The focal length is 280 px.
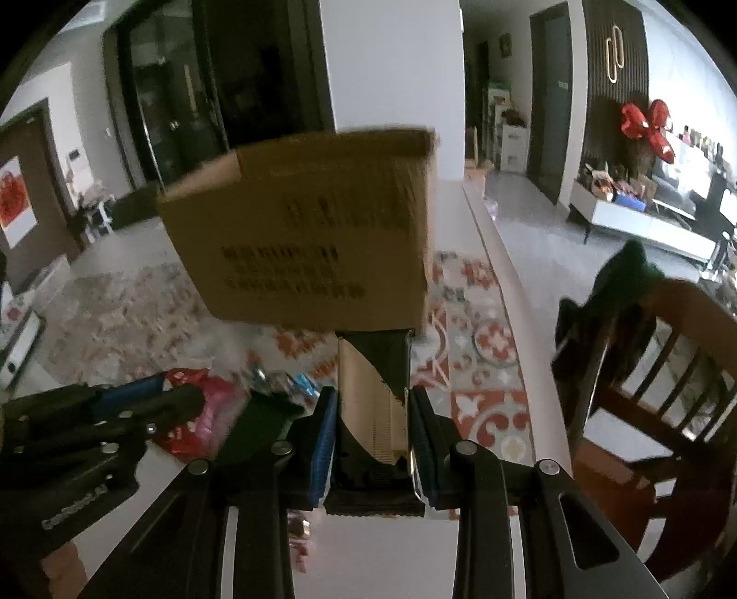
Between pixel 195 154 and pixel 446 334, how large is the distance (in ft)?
6.25

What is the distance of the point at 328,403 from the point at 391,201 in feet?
0.38

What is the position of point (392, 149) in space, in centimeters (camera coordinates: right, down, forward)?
(1.9, -17.1, 25.3)

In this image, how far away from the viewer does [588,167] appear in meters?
1.46

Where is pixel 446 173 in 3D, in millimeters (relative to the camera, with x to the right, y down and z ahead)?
(353, -692, 1218)

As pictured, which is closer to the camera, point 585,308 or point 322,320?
point 322,320

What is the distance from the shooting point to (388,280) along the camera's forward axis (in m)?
0.20

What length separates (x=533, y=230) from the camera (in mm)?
1805

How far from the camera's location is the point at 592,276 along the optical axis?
140.3cm

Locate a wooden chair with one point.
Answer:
[653, 383]

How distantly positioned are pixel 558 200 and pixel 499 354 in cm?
262.7

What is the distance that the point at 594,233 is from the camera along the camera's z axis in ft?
5.79

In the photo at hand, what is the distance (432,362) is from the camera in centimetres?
22.8

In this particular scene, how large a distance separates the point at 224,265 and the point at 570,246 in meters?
2.15

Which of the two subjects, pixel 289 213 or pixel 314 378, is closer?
pixel 289 213

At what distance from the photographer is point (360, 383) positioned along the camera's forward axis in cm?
12.1

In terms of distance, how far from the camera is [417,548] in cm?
12.9

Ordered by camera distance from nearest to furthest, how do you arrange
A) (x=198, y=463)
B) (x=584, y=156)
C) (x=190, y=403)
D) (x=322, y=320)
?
(x=198, y=463)
(x=190, y=403)
(x=322, y=320)
(x=584, y=156)
